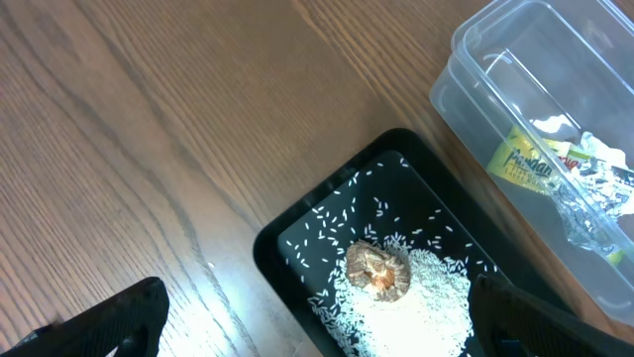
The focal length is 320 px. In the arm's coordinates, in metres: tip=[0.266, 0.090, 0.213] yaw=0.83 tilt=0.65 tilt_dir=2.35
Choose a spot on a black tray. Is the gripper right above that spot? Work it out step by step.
Black tray: at (412, 183)
Spot straight below the gripper: (307, 256)
Error right in the picture ≈ 0.106 m
Error up in the picture ≈ 0.074 m
Picture right, in the arm's axes = (cos(yaw), sin(yaw)) = (cos(0.83), sin(0.83)) = (0.675, 0.738)
Picture up, in the arm's axes = (-sin(yaw), cos(yaw)) = (-0.738, 0.675)
Move = error right · picture right + error up · picture up = 0.106 · (0.675, 0.738) + 0.074 · (-0.738, 0.675) = (0.017, 0.128) m
Goal = tip + move = (0.266, 0.090) + (0.017, 0.128) = (0.283, 0.218) m
Length of the move = √(0.017² + 0.128²) = 0.129 m
Lined up (within 0.02 m)? 0.129 ≥ 0.02, so no
